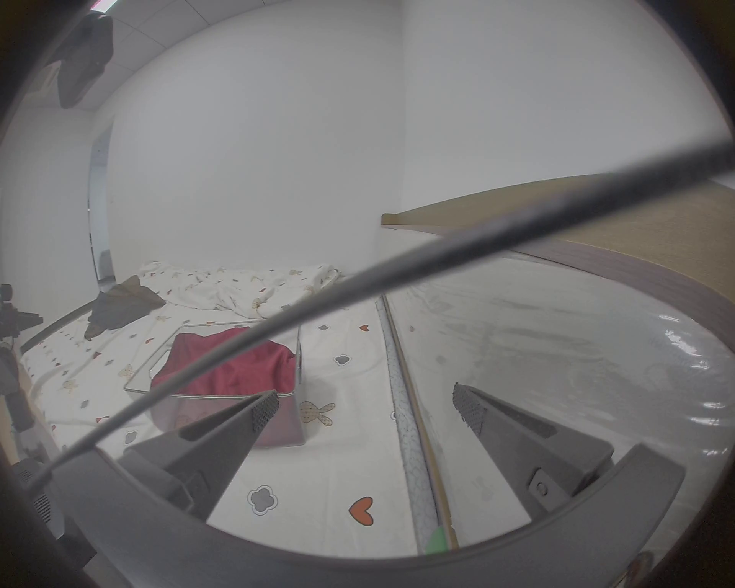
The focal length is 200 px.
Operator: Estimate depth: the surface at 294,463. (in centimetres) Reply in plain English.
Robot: From where the picture was taken, the surface at 294,463 is about 25.1 cm away.
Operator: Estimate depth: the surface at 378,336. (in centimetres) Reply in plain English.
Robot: From where the picture was taken, the surface at 378,336 is about 63.6 cm away.
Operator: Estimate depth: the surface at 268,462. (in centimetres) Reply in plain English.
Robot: From where the picture was taken, the surface at 268,462 is about 24.5 cm away.
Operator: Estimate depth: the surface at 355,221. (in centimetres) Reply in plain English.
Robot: From where the picture was taken, the surface at 355,221 is about 125.5 cm away.
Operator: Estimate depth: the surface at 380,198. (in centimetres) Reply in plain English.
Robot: From where the picture was taken, the surface at 380,198 is about 122.0 cm away.
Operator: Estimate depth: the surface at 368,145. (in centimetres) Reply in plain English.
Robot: From where the picture was taken, the surface at 368,145 is about 109.2 cm away.
